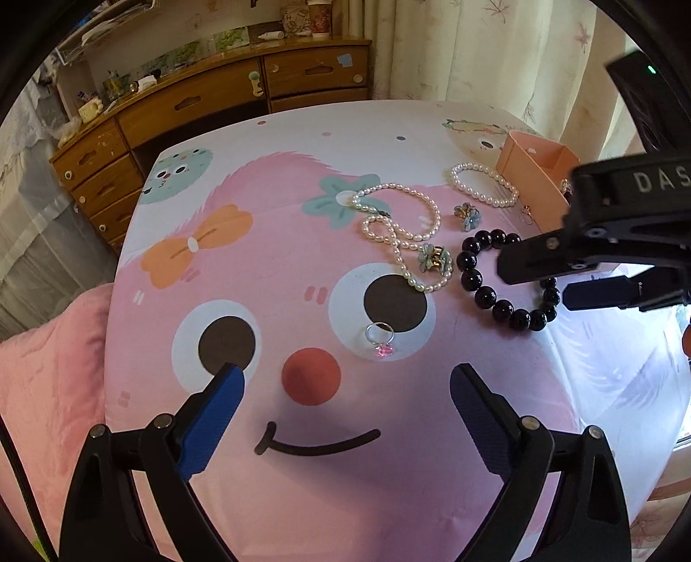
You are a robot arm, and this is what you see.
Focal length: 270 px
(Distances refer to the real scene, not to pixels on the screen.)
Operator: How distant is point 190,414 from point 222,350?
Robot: approximately 85 mm
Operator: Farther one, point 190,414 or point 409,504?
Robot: point 409,504
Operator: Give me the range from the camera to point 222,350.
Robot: approximately 153 mm
